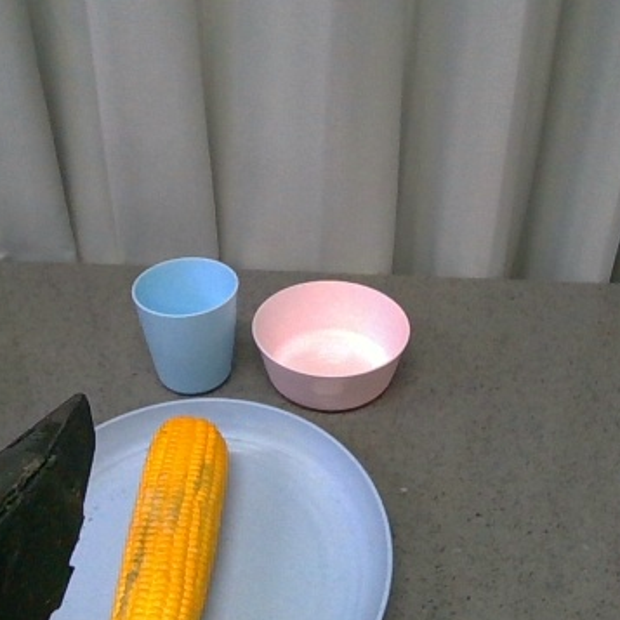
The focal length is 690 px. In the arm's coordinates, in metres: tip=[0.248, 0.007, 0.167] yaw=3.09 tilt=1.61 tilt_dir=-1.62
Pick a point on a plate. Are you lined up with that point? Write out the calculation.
Plate: pixel (299, 587)
Where the gripper would land if lowered vertically: below the image
Offset right in the image ≈ -0.017 m
Offset up in the image ≈ 0.176 m
Image right, in the arm's axes = (cos(yaw), sin(yaw)) = (cos(3.09), sin(3.09)) = (-0.999, 0.052)
Image up, in the arm's axes = (-sin(yaw), cos(yaw)) = (-0.052, -0.999)
Move = offset right × image right + offset up × image up = -0.017 × (-0.999, 0.052) + 0.176 × (-0.052, -0.999) = (0.008, -0.177) m
Target = tip + move = (0.248, 0.007) + (0.008, -0.177) = (0.256, -0.170) m
Distance to move = √(0.008² + (-0.177)²) = 0.177 m
Lined up (within 0.02 m)? 0.177 ≥ 0.02, so no
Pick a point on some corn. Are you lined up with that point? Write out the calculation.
Corn: pixel (179, 501)
Where the gripper would land if lowered vertically: below the image
Offset right in the image ≈ -0.083 m
Offset up in the image ≈ 0.197 m
Image right, in the arm's axes = (cos(yaw), sin(yaw)) = (cos(3.09), sin(3.09)) = (-0.999, 0.052)
Image up, in the arm's axes = (-sin(yaw), cos(yaw)) = (-0.052, -0.999)
Move = offset right × image right + offset up × image up = -0.083 × (-0.999, 0.052) + 0.197 × (-0.052, -0.999) = (0.073, -0.201) m
Target = tip + move = (0.248, 0.007) + (0.073, -0.201) = (0.321, -0.194) m
Distance to move = √(0.073² + (-0.201)²) = 0.214 m
Lined up (within 0.02 m)? 0.214 ≥ 0.02, so no
